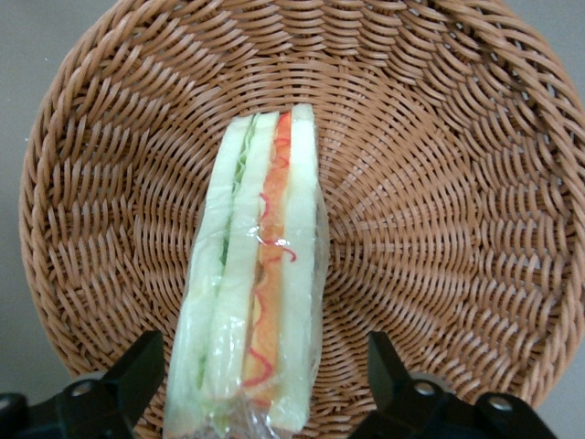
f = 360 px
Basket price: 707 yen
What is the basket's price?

The basket's price is 707 yen.

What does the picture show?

A sandwich in clear plastic wrap lies in a round woven basket, with two black gripper fingers at the bottom edge.

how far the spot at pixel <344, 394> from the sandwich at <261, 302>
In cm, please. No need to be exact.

14 cm

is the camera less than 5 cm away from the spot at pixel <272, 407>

no

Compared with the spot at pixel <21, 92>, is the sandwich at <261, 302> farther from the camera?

no

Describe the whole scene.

A round brown wicker basket sits on a plain grey surface and fills most of the view. Inside it is a plastic-wrapped white-bread sandwich with green and orange fillings and a red squiggle of sauce or print. Two black gripper fingers reach in from the bottom corners.

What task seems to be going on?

A gripper seems to be picking up or placing a wrapped item in a container.

